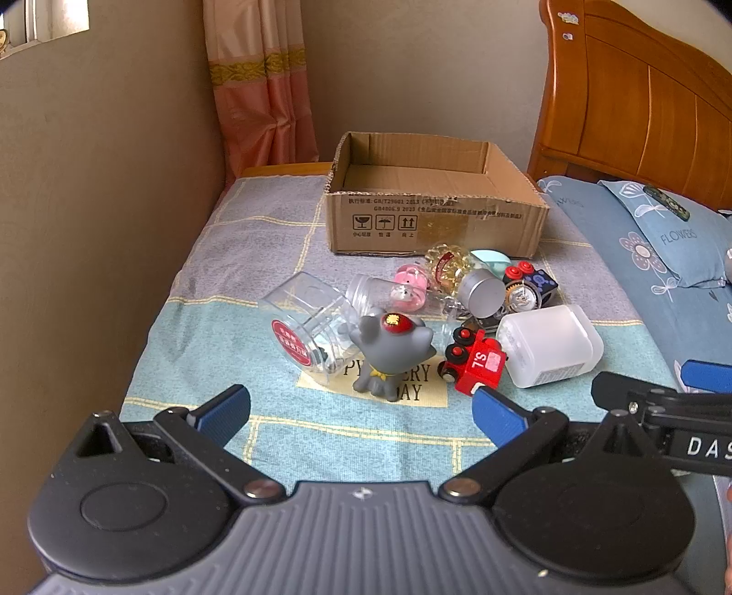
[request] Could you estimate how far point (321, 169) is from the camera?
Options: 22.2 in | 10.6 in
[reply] 22.2 in
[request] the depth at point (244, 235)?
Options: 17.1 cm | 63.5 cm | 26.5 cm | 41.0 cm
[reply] 41.0 cm
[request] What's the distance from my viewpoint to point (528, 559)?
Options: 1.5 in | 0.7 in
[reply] 1.5 in
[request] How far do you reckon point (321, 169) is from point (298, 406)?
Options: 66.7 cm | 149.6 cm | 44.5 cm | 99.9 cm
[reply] 44.5 cm
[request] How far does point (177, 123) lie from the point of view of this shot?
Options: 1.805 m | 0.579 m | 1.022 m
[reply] 0.579 m
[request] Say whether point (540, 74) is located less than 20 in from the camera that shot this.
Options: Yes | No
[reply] No
